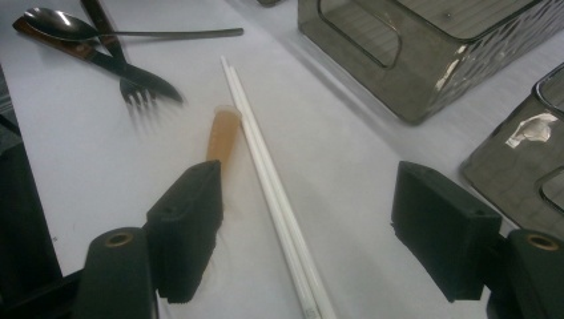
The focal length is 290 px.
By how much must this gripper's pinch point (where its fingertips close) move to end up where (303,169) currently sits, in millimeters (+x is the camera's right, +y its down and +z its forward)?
(7, 0, 89)

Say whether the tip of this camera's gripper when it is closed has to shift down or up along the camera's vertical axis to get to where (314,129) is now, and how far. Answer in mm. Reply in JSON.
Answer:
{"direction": "up", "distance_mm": 29}

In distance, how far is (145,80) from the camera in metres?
0.241

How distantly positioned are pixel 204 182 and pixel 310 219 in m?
0.113

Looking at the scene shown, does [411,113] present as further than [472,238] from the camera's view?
Yes

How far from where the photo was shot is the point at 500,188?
17.1 cm

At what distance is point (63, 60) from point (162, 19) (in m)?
0.099

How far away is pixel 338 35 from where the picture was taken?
0.753 feet

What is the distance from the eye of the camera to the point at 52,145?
21.6 centimetres

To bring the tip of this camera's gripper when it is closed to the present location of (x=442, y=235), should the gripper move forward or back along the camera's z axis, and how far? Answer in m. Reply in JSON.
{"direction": "back", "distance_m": 0.037}

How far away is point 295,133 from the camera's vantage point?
0.217 m

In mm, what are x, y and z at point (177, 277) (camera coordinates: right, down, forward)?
(-25, 28, 69)

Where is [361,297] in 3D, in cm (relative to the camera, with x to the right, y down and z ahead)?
(4.4, 7.7, 16.0)

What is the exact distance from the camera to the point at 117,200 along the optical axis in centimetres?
19.2

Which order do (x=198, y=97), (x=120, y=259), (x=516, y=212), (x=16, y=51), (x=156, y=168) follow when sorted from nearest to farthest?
(x=120, y=259) → (x=516, y=212) → (x=156, y=168) → (x=198, y=97) → (x=16, y=51)

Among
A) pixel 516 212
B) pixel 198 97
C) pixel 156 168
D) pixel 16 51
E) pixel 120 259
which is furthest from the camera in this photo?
pixel 16 51

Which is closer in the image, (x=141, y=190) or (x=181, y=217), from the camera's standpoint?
(x=181, y=217)

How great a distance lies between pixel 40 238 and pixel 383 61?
0.944ft

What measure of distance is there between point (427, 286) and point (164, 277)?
151 mm

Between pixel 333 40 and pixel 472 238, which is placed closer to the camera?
pixel 472 238

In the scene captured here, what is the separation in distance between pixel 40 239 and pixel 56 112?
0.330 ft

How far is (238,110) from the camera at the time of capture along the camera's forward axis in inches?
8.96

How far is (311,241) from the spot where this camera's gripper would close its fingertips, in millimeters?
78

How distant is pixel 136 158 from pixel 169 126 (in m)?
0.034

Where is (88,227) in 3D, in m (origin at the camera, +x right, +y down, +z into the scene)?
(-0.123, 0.044, 0.183)

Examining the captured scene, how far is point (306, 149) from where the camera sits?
0.210m

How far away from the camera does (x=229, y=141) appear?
198 millimetres
